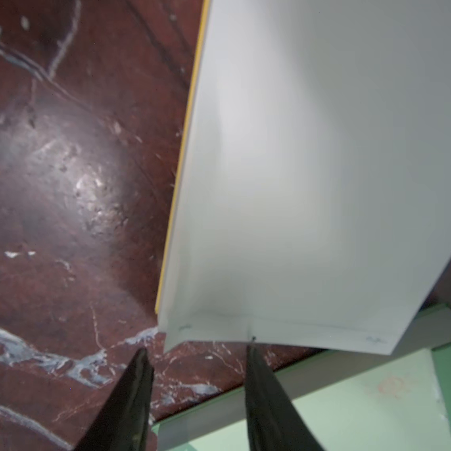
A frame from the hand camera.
What lateral offset do the fingertips have to make up to be aligned with the pale green page? Measure in mm. Tell me briefly.
About 82 millimeters to the right.
wrist view, how much up or down to line the jaws with the pale green page? Measure in mm. Answer in a sentence.
Moving 40 millimeters down aligns it.
how far till the fingertips are even with the pale green page
Measure in mm. Tell me briefly.
7 millimeters.
